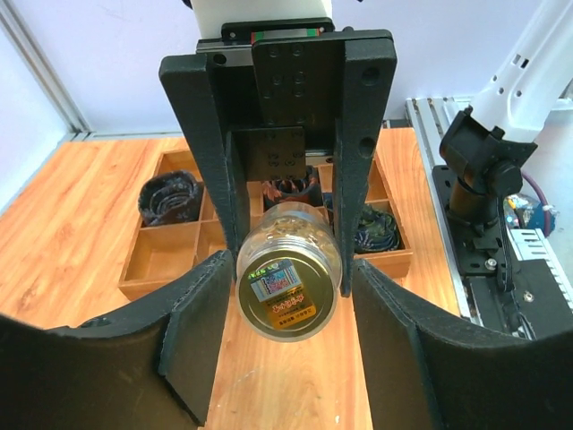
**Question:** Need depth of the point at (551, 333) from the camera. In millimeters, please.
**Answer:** 361 mm

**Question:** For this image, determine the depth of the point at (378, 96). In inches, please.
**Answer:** 6.0 in

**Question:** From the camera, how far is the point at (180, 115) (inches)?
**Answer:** 6.1 in

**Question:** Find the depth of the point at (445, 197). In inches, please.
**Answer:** 19.7 in

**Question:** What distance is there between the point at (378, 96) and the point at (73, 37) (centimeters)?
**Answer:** 74.0 cm

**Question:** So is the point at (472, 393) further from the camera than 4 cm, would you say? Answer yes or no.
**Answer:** yes

